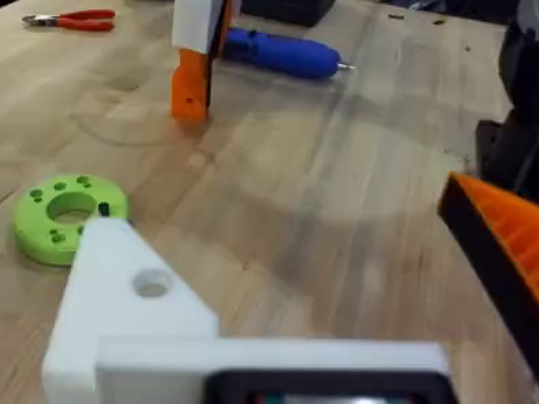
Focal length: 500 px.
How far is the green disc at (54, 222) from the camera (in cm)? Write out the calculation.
Real size ≈ 8.5 cm
Endpoints: (22, 249), (105, 180)
Size in pixels = √((105 − 22)² + (249 − 180)²) = 108 px
Depth = focal length × real size ÷ size in pixels = 500 × 8.5 ÷ 108 = 39.4 cm
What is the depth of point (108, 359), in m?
0.116
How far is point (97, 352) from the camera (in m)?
0.120
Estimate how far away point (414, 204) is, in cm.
44.6
